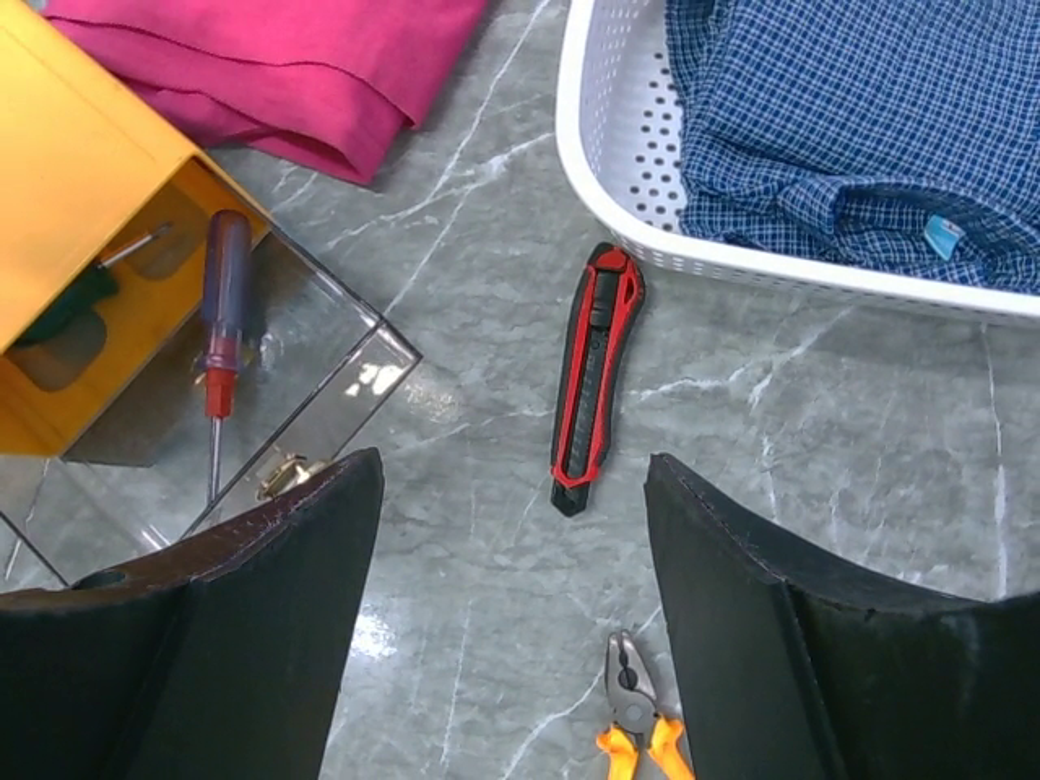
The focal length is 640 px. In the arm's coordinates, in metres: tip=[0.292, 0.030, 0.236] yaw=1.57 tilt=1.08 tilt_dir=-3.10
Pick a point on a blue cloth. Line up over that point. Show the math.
Blue cloth: pixel (845, 114)
Going straight down, the gripper lands at: (558, 497)
Error right in the picture ≈ 0.161 m
Error up in the picture ≈ 0.205 m
Picture right, in the arm's axes = (cos(yaw), sin(yaw)) = (cos(1.57), sin(1.57)) = (0.001, 1.000)
Picture up, in the arm's axes = (-sin(yaw), cos(yaw)) = (-1.000, 0.001)
Move = error right × picture right + error up × picture up = 0.161 × (0.001, 1.000) + 0.205 × (-1.000, 0.001) = (-0.205, 0.161) m
New position = tip + move = (0.292, 0.030) + (-0.205, 0.161) = (0.087, 0.191) m
Length of the move = √((-0.205)² + 0.161²) = 0.261 m
Lined up before moving (within 0.02 m)? 0.261 ≥ 0.02, so no
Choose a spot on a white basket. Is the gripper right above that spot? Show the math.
White basket: pixel (610, 212)
Going straight down, the gripper lands at: (558, 497)
Error right in the picture ≈ 0.030 m
Error up in the picture ≈ 0.132 m
Picture right, in the arm's axes = (cos(yaw), sin(yaw)) = (cos(1.57), sin(1.57)) = (0.001, 1.000)
Picture up, in the arm's axes = (-sin(yaw), cos(yaw)) = (-1.000, 0.001)
Move = error right × picture right + error up × picture up = 0.030 × (0.001, 1.000) + 0.132 × (-1.000, 0.001) = (-0.132, 0.030) m
New position = tip + move = (0.292, 0.030) + (-0.132, 0.030) = (0.160, 0.060) m
Length of the move = √((-0.132)² + 0.030²) = 0.135 m
Lined up (within 0.02 m)? 0.135 ≥ 0.02, so no
